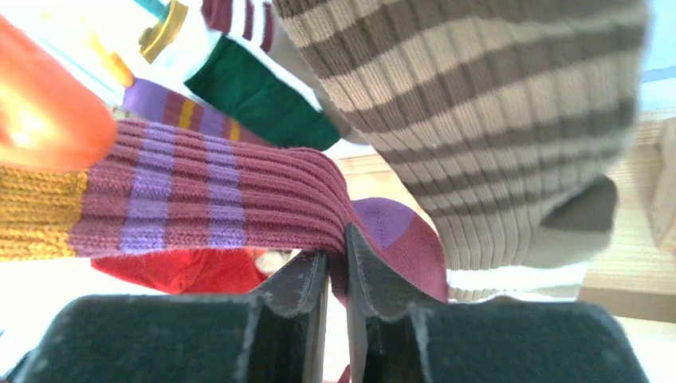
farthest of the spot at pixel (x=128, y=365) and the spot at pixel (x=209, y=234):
the spot at pixel (x=209, y=234)
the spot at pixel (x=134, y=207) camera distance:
0.102 m
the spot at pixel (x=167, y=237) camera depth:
0.102 m
